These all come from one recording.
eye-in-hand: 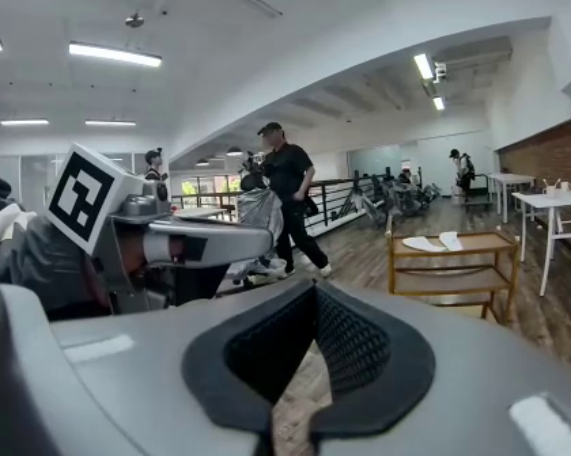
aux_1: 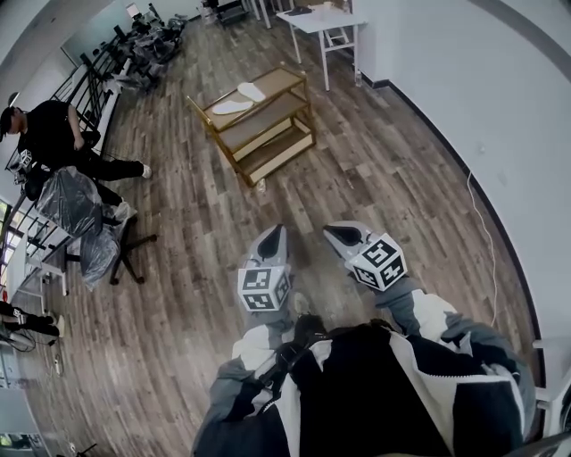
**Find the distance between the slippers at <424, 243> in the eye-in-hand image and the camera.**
0.97 m.

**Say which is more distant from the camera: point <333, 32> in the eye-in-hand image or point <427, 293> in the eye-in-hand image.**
Point <333, 32> in the eye-in-hand image.

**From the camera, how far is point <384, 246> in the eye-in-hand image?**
2.84 m.

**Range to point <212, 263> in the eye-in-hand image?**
0.17 m.

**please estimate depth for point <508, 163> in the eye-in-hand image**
2.98 m.

